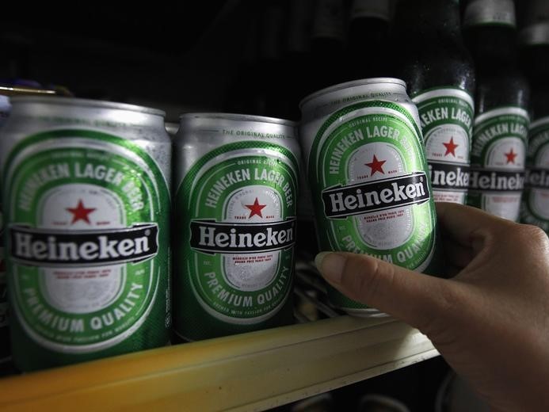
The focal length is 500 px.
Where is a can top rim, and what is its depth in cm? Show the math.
Pixel: (84, 104)
Edges: (9, 97), (165, 113)
Apparent size = sqrt((165 - 9)^2 + (113 - 97)^2) = 157 px
Real size: about 6.1 cm
Distance = focal length * real size / apparent size = 500 * 6.1 / 157 = 19.4 cm
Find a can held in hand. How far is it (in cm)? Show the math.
Pixel: (371, 177)
Edges: (349, 82), (380, 315)
Apparent size = sqrt((380 - 349)^2 + (315 - 82)^2) = 235 px
Real size: about 11.2 cm
Distance = focal length * real size / apparent size = 500 * 11.2 / 235 = 23.8 cm
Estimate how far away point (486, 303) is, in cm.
21.7
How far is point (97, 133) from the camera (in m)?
0.194
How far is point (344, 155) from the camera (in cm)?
23.5
